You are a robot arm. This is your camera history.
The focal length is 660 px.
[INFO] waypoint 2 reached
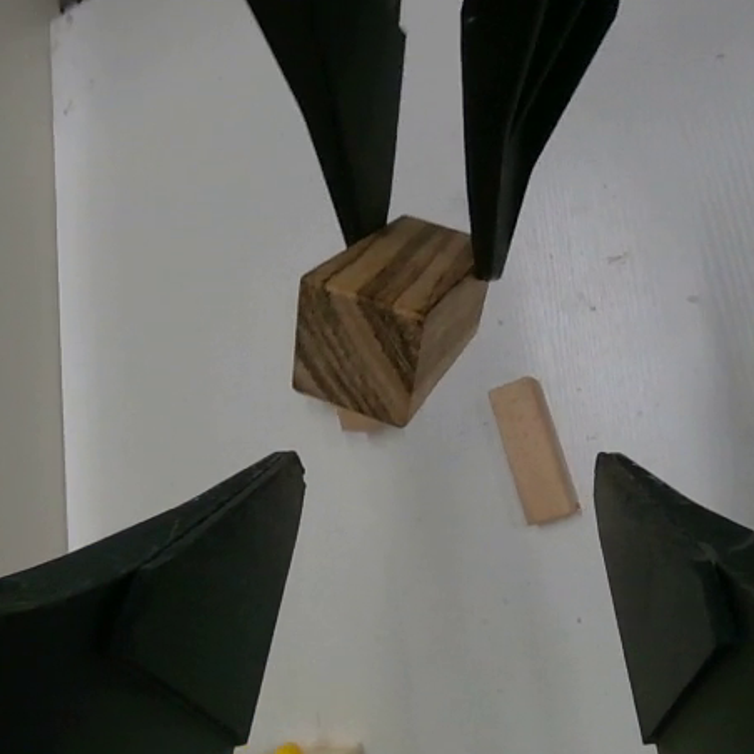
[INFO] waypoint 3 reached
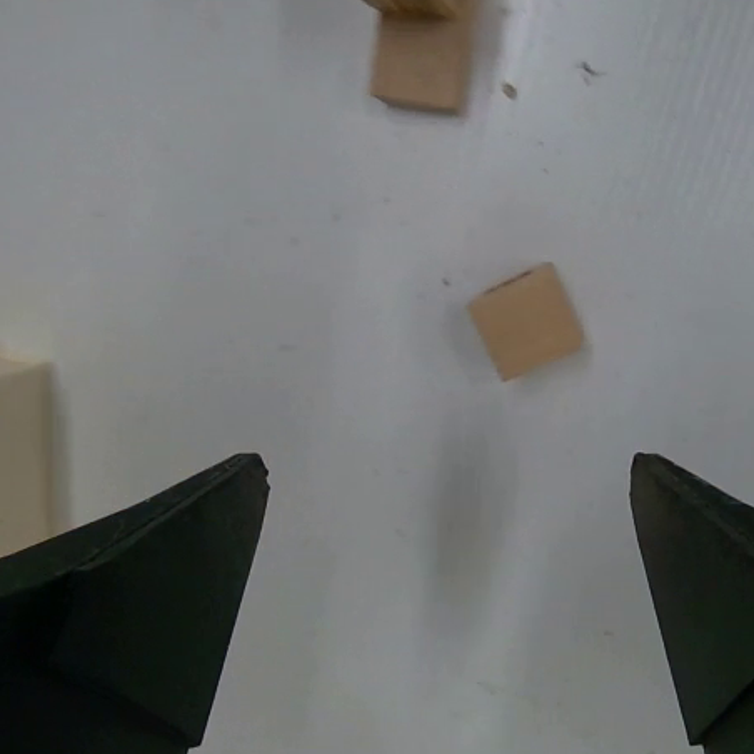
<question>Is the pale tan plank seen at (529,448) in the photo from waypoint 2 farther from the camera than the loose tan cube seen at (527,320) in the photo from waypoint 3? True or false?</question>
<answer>True.</answer>
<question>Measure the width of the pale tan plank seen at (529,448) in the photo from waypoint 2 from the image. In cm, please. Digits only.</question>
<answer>3.4</answer>
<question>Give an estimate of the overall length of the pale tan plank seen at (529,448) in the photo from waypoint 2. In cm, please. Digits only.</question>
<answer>9.1</answer>
